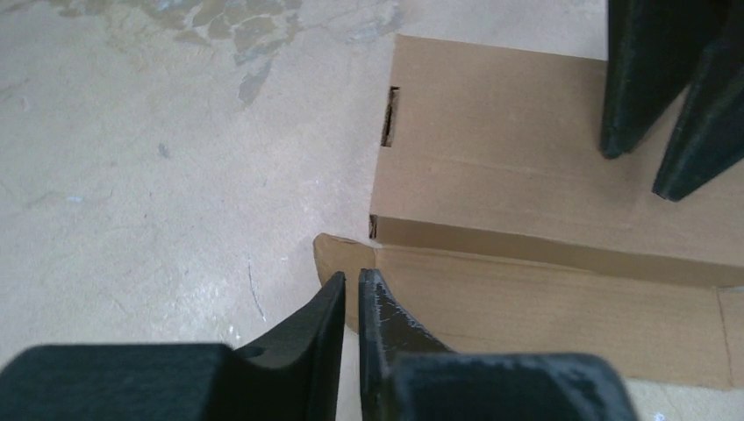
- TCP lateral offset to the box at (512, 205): Right by 64 millimetres.
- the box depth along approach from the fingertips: 25 millimetres.
